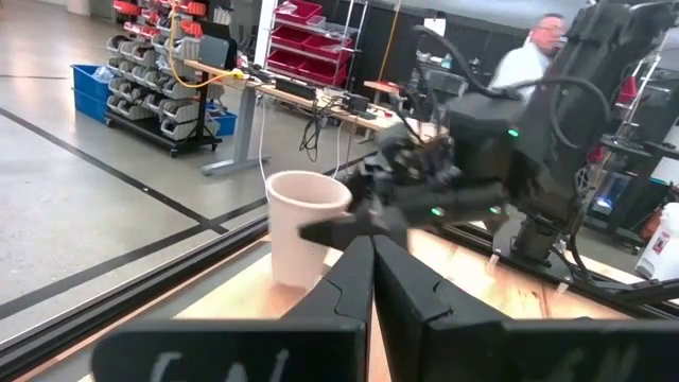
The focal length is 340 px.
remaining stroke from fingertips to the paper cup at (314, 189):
0.27 meters.
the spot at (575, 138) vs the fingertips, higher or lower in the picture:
Higher.
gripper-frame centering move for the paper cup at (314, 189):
Left: 0.04 meters / down: 0.07 meters.
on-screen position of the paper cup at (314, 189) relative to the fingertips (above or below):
Above.
